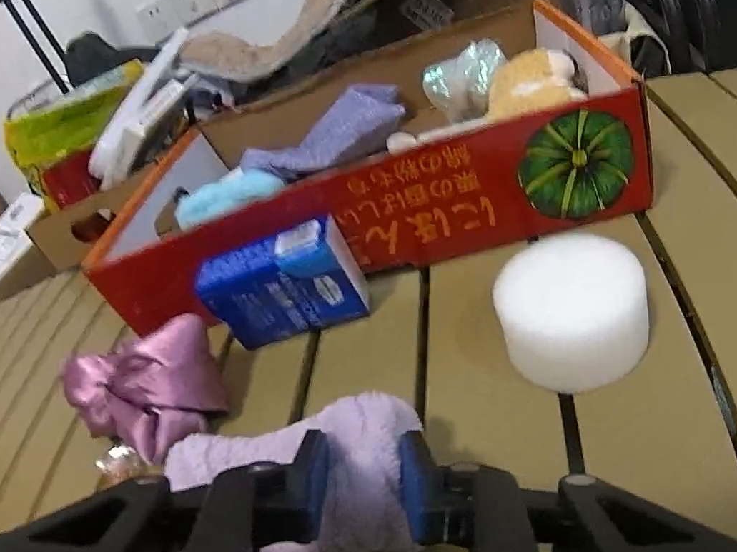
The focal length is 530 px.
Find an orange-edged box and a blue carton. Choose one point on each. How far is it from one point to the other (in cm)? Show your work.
Orange-edged box: at (573, 165), depth ≈ 22.4 cm
Blue carton: at (295, 281), depth ≈ 24.7 cm
Gap in the image plane ≈ 13.8 cm
Depth gap = 24.7 − 22.4 = 2.3 cm
Straight-line distance = √(gap in the image plane² + depth gap²) = √(13.8² + 2.3²) = 14.0 cm
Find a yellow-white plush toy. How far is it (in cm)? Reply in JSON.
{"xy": [533, 81], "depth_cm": 25.7}
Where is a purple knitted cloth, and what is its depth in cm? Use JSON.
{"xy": [354, 126], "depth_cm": 36.7}
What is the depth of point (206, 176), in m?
0.445
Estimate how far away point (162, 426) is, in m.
0.226
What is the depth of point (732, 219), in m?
0.208
